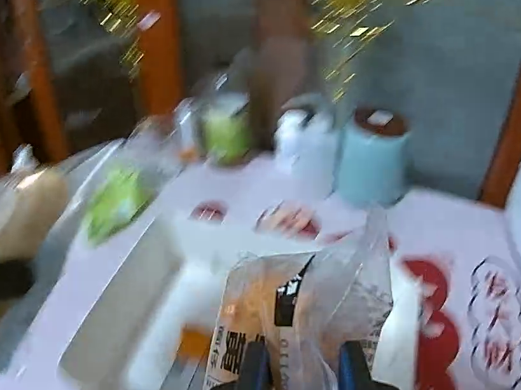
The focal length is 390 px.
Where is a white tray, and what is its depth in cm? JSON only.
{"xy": [168, 284], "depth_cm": 47.0}
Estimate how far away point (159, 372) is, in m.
0.383
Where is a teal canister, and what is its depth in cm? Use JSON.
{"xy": [373, 150], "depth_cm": 53.9}
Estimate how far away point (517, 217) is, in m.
0.527
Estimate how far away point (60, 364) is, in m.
0.291
